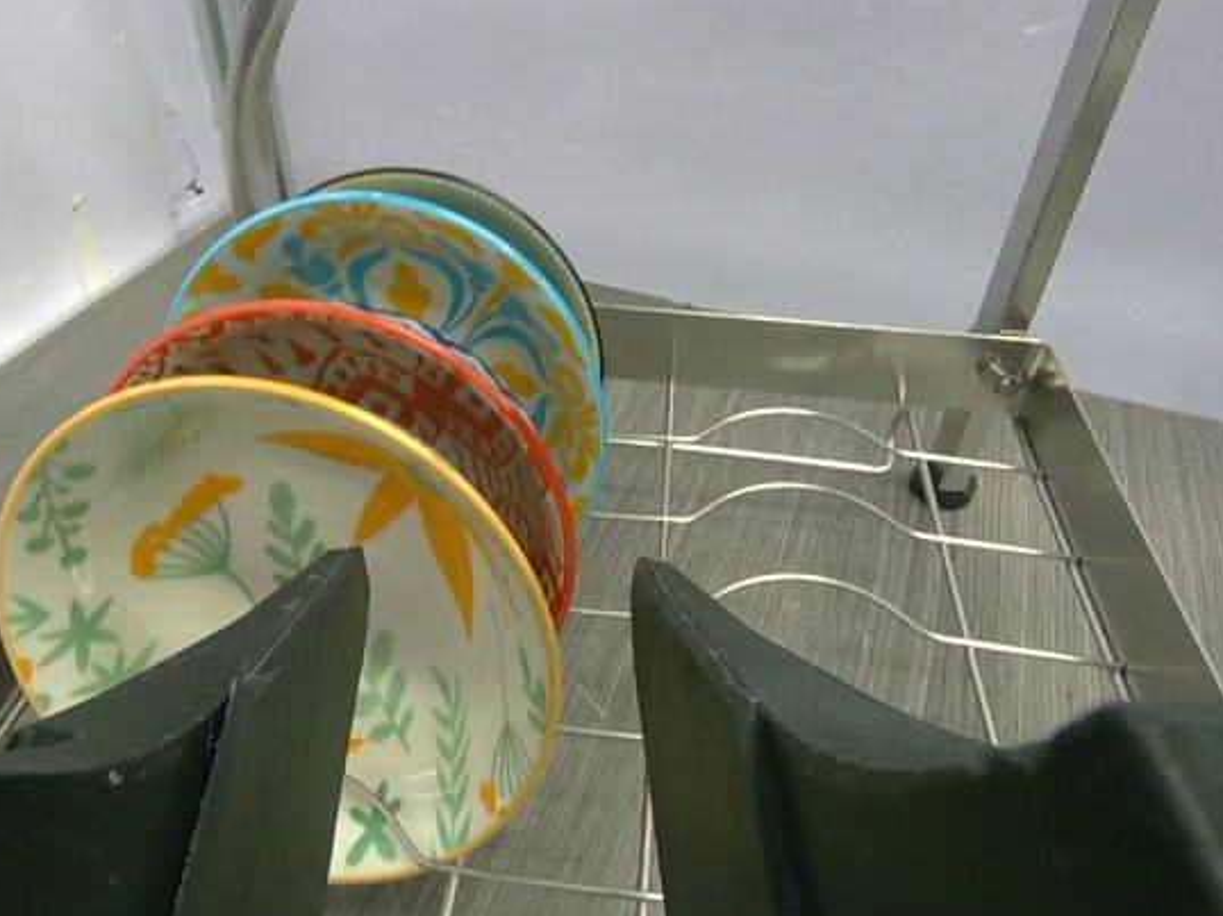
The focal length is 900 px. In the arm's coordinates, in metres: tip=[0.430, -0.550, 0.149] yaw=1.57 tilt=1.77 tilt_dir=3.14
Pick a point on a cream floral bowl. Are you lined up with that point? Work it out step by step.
Cream floral bowl: at (178, 498)
Spot straight below the gripper: (503, 774)
Error right in the picture ≈ -0.076 m
Error up in the picture ≈ 0.051 m
Picture right, in the arm's axes = (cos(yaw), sin(yaw)) = (cos(1.57), sin(1.57)) = (0.001, 1.000)
Picture up, in the arm's axes = (-sin(yaw), cos(yaw)) = (-1.000, 0.001)
Move = error right × picture right + error up × picture up = -0.076 × (0.001, 1.000) + 0.051 × (-1.000, 0.001) = (-0.051, -0.076) m
Target = tip + move = (0.430, -0.550) + (-0.051, -0.076) = (0.379, -0.626) m
Length of the move = √((-0.051)² + (-0.076)²) = 0.092 m
Lined up (within 0.02 m)? 0.092 ≥ 0.02, so no
